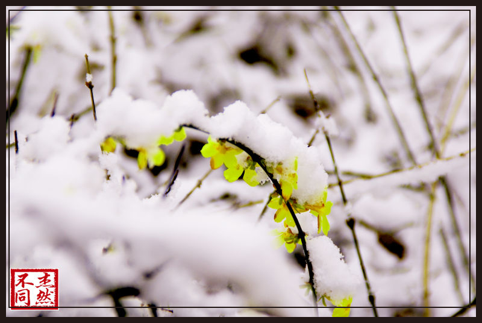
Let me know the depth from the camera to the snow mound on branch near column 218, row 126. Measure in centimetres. 21.4 cm
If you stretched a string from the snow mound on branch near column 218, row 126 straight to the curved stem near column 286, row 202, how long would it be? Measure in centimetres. 6.6 cm
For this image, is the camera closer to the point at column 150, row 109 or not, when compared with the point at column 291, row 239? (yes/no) Yes
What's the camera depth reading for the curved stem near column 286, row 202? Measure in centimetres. 22.3 cm
